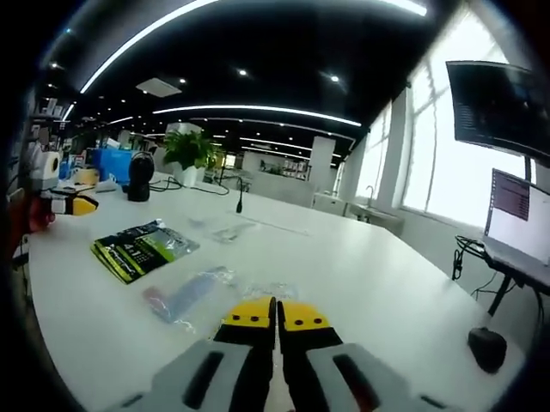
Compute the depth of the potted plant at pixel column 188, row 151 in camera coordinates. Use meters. The depth is 0.815 meters.
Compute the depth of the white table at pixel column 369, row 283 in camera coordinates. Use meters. The depth is 0.293 meters.
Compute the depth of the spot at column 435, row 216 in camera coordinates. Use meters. The depth is 1.065 meters.
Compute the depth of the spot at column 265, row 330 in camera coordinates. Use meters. The depth is 0.070 meters.
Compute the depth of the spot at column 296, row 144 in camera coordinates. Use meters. The depth is 4.970 meters.
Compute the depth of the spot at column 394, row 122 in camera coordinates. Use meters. The depth is 2.067 meters.
